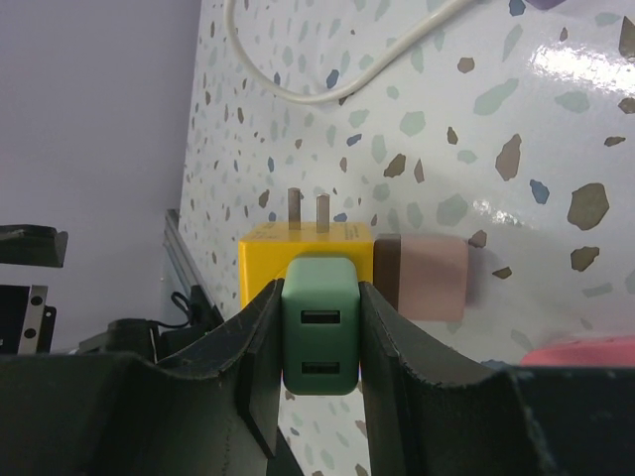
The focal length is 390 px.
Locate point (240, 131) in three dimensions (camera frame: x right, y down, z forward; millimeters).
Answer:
(-93, -124, 429)

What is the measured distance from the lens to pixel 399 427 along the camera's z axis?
2.86 inches

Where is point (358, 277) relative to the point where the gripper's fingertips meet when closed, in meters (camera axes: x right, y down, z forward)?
(0.015, -0.004, 0.016)

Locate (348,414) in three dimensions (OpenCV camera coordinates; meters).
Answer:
(0.018, 0.130, 0.297)

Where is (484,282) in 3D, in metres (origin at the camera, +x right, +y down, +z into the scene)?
(0.080, 0.019, 0.196)

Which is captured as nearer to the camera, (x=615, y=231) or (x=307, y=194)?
(x=615, y=231)

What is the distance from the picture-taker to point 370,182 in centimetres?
26.0

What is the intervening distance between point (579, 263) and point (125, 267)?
2.391 feet

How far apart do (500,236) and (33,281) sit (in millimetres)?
732

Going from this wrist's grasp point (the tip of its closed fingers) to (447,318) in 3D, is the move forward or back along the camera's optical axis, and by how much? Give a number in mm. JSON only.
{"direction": "forward", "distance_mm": 39}

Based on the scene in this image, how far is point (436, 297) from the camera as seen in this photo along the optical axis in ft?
0.608

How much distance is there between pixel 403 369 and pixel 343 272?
6.9 centimetres

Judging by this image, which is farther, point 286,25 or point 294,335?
point 286,25

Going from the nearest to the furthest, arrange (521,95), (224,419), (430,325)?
(224,419) → (521,95) → (430,325)

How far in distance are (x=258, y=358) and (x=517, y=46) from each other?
0.176m

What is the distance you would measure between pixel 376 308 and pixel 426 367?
0.043 m

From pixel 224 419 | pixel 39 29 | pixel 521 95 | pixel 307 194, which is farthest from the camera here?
pixel 39 29

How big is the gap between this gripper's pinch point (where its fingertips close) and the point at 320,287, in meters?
0.024

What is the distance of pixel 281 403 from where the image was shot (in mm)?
388

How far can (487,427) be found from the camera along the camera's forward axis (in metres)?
0.043

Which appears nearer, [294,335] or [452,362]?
[452,362]

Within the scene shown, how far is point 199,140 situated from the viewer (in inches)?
21.52

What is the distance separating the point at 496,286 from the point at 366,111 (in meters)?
0.140

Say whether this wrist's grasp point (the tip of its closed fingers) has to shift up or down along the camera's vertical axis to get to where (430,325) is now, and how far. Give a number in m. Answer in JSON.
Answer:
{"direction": "down", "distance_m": 0.030}

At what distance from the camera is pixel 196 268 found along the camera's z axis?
1.948ft

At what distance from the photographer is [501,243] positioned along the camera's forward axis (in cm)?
18.7

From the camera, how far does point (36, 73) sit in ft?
1.650
